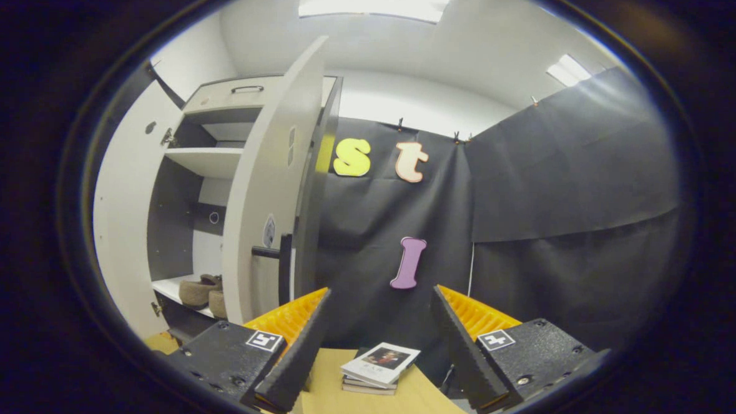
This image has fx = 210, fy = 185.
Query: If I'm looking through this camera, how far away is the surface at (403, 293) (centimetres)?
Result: Around 83.8 centimeters
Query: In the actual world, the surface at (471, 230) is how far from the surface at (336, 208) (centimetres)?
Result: Around 66.6 centimeters
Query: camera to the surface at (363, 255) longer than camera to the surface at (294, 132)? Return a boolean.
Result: True
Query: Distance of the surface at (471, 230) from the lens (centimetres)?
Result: Around 88.6 centimeters
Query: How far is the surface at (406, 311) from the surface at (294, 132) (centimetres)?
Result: Around 93.8 centimeters
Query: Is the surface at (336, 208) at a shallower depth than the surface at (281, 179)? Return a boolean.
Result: False
